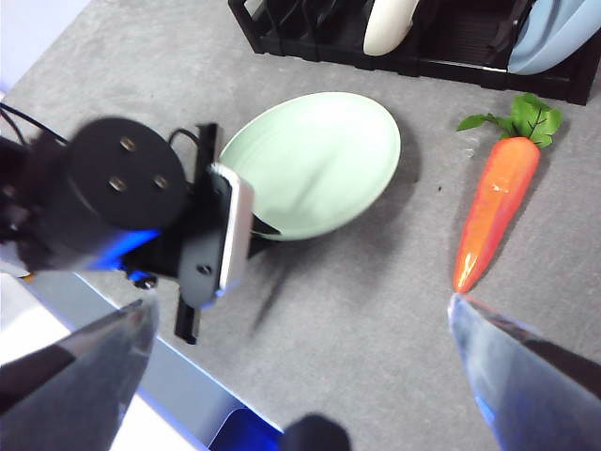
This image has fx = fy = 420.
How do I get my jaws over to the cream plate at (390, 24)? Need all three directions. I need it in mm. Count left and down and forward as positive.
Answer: [-76, -102, 311]
